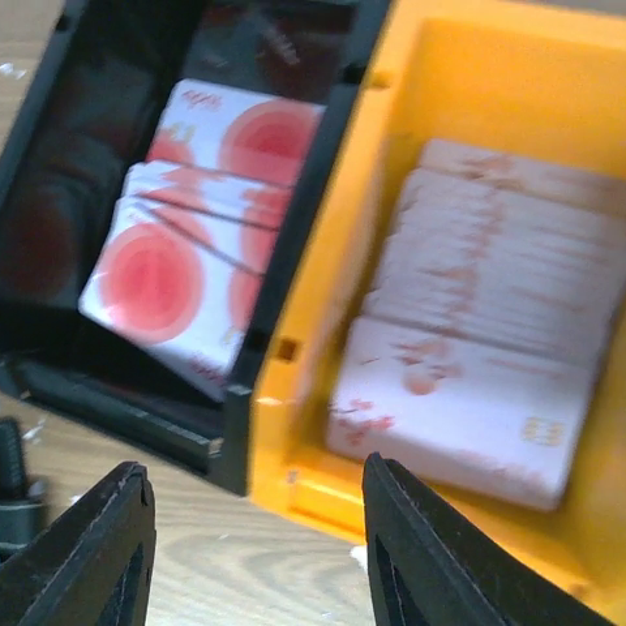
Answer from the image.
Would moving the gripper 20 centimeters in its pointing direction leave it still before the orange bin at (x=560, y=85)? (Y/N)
N
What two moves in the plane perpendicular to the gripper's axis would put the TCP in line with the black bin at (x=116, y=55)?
left by 5.9 centimeters and up by 7.6 centimeters
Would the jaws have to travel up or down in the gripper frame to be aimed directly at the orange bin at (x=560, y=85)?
up
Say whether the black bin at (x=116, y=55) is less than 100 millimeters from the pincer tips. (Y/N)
N
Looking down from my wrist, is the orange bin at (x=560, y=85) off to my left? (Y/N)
N
